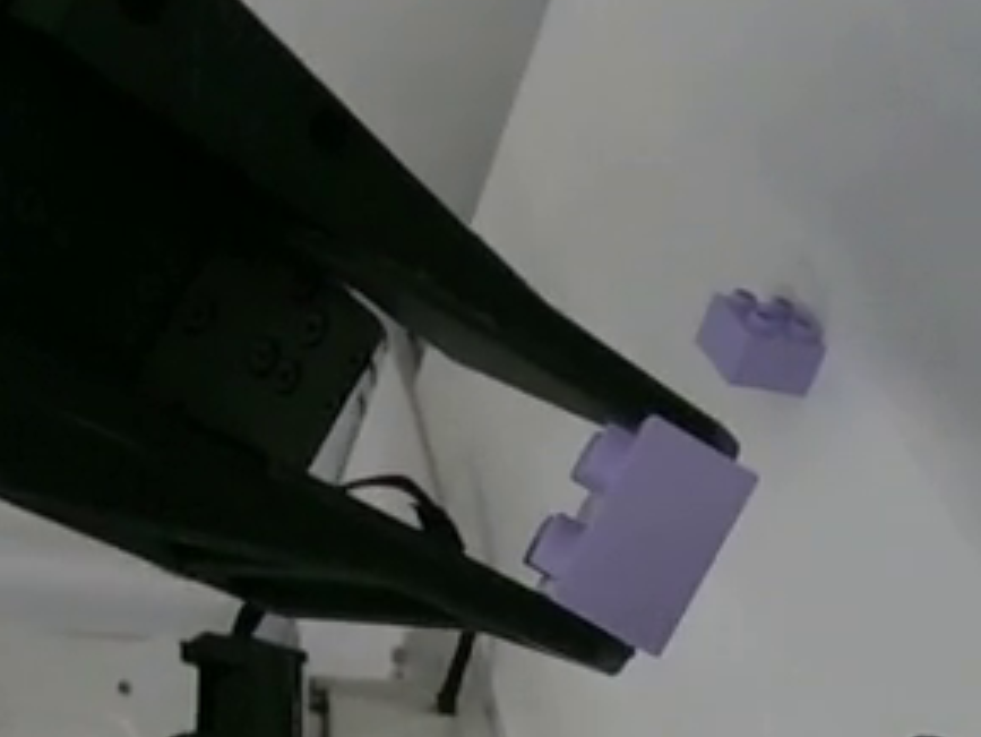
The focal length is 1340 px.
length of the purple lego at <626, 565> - 0.031 m
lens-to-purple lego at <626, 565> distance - 0.203 m
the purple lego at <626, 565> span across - 0.021 m
